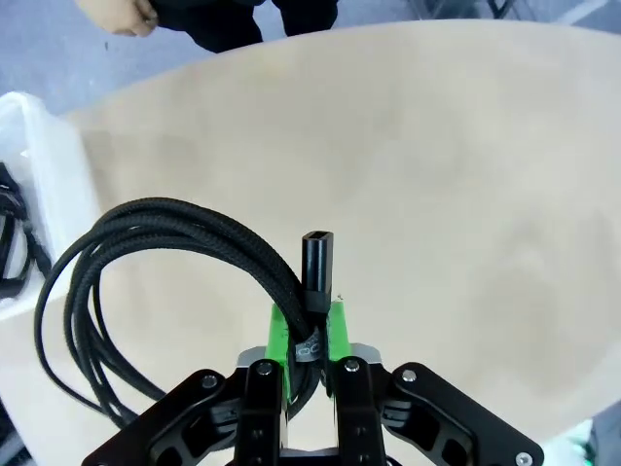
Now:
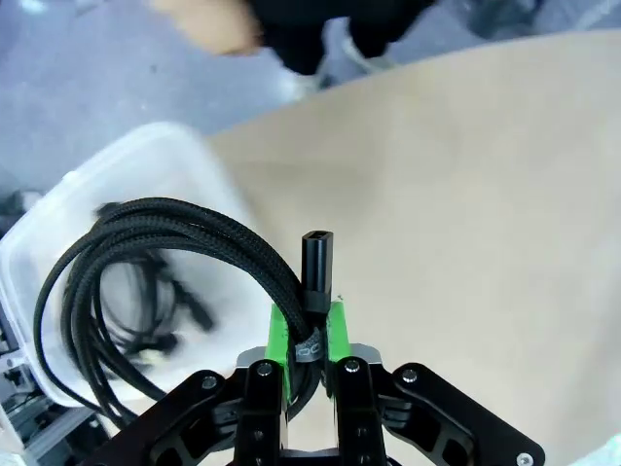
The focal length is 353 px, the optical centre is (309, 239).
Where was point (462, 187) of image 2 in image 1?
[291, 166]
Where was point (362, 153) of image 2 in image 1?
[196, 127]
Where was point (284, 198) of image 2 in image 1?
[125, 166]
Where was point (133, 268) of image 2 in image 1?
[5, 220]
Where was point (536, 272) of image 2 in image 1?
[374, 265]
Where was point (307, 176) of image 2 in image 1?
[146, 147]
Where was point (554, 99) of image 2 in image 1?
[418, 83]
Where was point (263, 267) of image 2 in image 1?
on the gripper
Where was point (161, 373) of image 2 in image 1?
[20, 319]
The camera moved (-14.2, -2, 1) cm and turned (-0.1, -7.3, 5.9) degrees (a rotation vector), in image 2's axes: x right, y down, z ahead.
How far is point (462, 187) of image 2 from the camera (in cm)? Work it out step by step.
Match in image 1: (291, 166)
Lens distortion: too large to triangulate
Depth ≈ 34.6 cm
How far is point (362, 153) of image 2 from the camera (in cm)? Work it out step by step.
Match in image 1: (196, 127)
Lens distortion: too large to triangulate
Depth ≈ 35.6 cm
